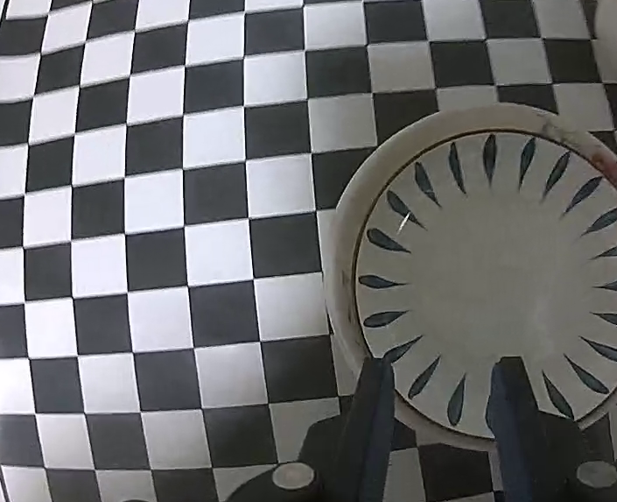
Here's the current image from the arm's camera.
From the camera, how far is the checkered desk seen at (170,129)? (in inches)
13.7 in
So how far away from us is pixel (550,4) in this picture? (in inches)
13.4 in
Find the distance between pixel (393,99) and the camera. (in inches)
13.3 in
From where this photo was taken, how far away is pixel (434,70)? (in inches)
13.4 in
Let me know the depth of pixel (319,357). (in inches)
12.5 in
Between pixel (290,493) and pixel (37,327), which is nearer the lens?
Pixel (290,493)
